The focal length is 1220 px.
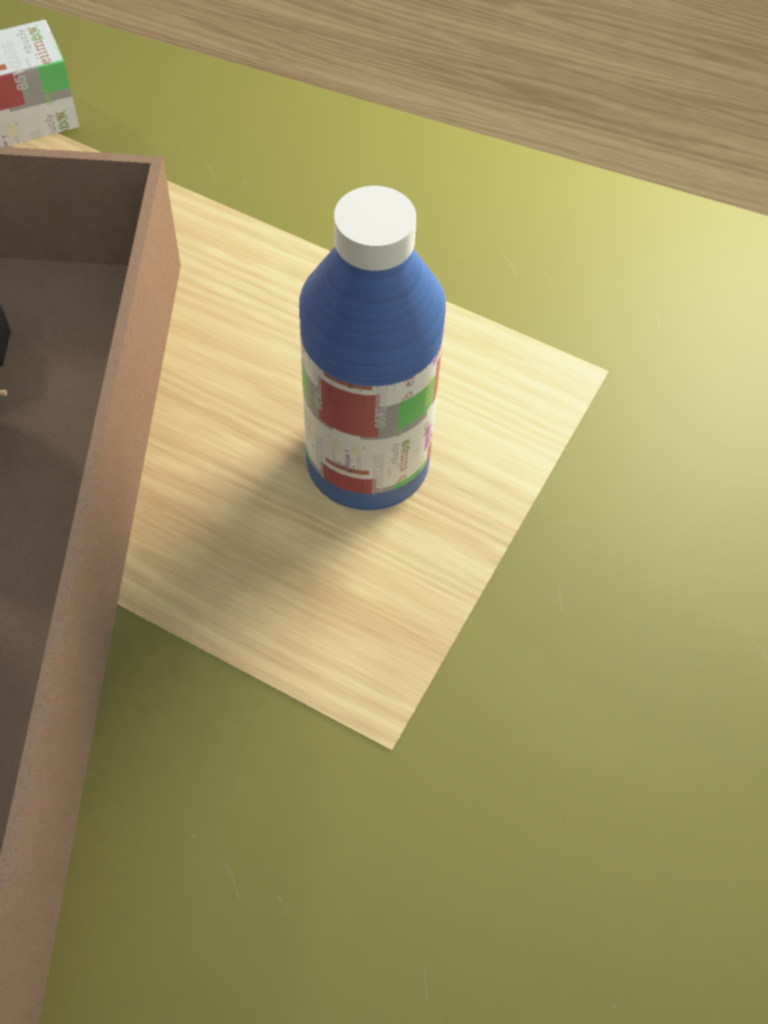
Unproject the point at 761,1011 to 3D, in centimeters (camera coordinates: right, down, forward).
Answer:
(14.2, 18.8, 46.0)

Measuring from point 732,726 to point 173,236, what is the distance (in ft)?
1.172

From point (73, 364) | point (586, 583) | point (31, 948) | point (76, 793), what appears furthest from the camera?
point (73, 364)

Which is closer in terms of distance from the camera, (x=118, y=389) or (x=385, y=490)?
(x=118, y=389)

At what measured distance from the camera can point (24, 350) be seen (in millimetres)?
608

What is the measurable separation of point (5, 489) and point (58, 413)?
0.047 m

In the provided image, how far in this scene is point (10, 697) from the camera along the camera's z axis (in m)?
0.513

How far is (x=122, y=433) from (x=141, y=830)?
0.167 metres

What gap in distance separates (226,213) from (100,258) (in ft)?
0.245

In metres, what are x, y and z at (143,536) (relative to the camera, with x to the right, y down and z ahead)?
(-0.110, 0.011, 0.558)

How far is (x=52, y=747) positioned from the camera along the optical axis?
44.6 centimetres

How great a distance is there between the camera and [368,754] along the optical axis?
1.667 feet

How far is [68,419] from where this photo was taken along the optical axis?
587mm

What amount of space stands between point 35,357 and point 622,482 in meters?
0.294

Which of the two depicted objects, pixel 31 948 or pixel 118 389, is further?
pixel 118 389

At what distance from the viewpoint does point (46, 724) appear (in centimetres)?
43.6

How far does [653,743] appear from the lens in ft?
1.687

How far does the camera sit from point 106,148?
688mm

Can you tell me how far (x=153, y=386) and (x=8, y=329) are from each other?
8.4 centimetres

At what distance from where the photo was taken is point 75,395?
23.41 inches

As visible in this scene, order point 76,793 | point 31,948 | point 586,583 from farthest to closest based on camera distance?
point 586,583 → point 76,793 → point 31,948

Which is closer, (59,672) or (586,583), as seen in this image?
(59,672)

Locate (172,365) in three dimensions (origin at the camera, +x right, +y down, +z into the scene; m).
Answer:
(-0.105, -0.073, 0.609)
